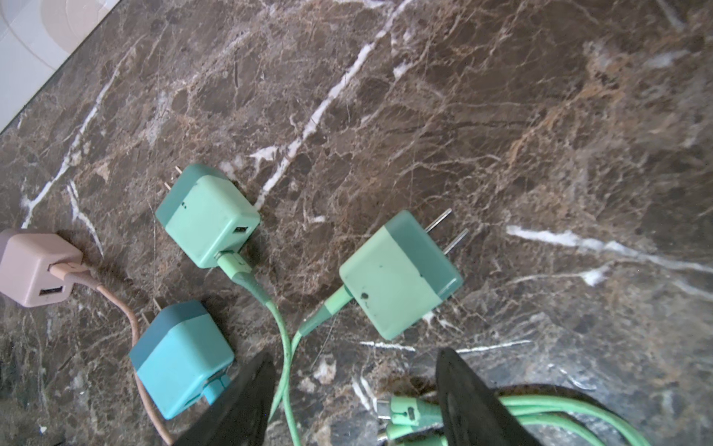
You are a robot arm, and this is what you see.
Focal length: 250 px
### If I put my fingers on the left side of the blue plug located at (181, 355), from the camera's view, are they between the blue plug located at (181, 355) and the light green plug located at (397, 274)? Format: JSON
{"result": "no"}

### Would shifting the blue plug located at (181, 355) a little to the right in the picture bring it closer to the light green plug located at (397, 274) there? Format: JSON
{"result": "yes"}

### Ranking the objects by how close they appear to the image's bottom edge, closest first, does the blue plug located at (181, 355) rank above the light green plug located at (397, 274)? Format: JSON
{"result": "yes"}

